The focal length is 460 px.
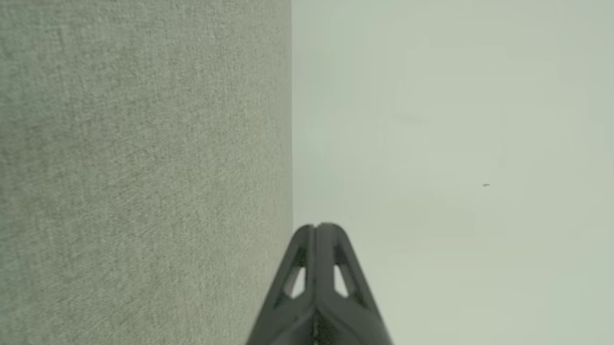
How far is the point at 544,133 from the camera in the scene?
0.360 m

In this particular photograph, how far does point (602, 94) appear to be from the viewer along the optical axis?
0.344 meters

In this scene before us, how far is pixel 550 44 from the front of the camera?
341 millimetres

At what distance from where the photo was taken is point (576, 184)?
14.36 inches

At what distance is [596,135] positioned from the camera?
1.158ft

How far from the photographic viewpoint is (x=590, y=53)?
0.338 metres
